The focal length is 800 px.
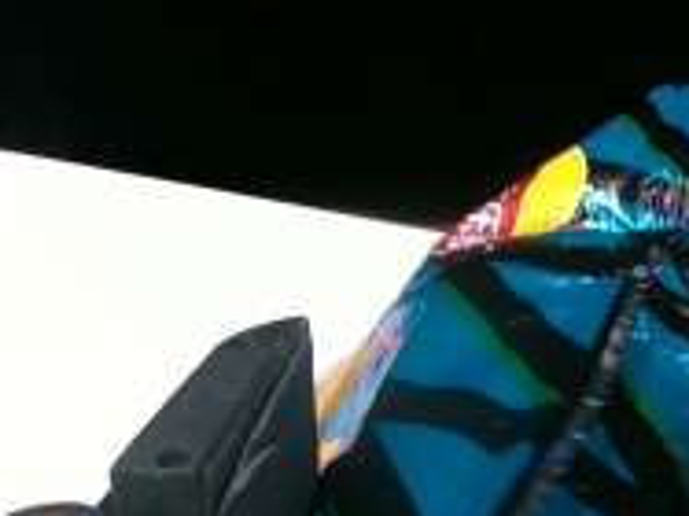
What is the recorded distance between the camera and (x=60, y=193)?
0.464m

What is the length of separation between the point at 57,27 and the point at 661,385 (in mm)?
1342

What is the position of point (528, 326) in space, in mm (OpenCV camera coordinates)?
(29, 11, 121)

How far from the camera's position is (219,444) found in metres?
0.073

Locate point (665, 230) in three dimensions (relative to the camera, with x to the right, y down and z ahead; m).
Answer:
(0.056, -0.005, 0.133)

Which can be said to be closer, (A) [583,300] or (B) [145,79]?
(A) [583,300]

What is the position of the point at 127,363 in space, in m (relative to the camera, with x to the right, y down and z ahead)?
(-0.091, 0.046, 0.357)

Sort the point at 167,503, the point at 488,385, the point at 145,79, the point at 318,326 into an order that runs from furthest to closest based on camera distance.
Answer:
the point at 145,79 → the point at 318,326 → the point at 488,385 → the point at 167,503

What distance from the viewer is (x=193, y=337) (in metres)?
0.368

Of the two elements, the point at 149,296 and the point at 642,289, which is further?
the point at 149,296

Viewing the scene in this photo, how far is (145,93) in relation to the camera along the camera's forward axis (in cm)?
132.6

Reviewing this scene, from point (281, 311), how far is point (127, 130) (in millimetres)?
1082

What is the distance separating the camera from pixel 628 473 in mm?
103

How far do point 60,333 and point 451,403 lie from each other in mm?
294

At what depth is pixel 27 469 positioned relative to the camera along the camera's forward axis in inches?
12.40

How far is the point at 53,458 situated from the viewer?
0.318 meters

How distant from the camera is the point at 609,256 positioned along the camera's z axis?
0.426ft

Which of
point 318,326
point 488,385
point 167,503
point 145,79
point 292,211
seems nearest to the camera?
point 167,503

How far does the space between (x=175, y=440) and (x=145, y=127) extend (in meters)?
1.348

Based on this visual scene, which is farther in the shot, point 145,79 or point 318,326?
point 145,79

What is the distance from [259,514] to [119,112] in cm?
136.2

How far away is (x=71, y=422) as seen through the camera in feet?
1.091

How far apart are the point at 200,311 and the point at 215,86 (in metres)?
0.935
